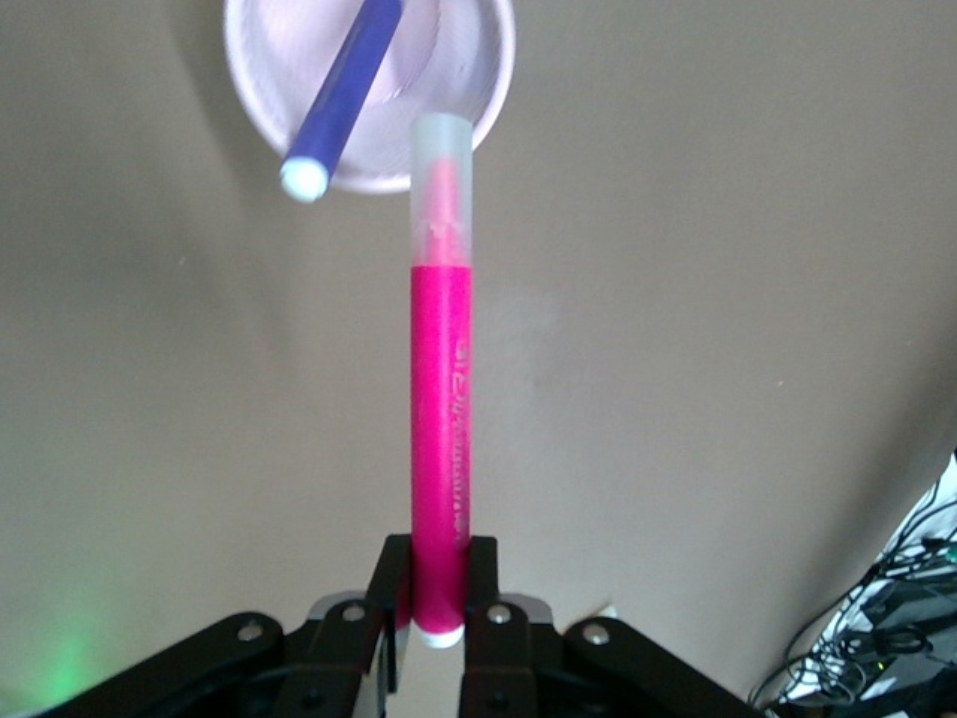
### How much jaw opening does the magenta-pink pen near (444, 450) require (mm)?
about 14 millimeters

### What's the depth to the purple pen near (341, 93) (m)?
about 0.196 meters

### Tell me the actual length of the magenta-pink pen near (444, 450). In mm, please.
about 128 millimeters

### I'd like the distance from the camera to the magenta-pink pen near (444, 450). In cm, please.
about 13.7 centimeters

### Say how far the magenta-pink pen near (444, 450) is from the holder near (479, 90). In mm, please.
about 144 millimeters

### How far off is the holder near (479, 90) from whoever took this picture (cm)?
about 21.3 centimeters

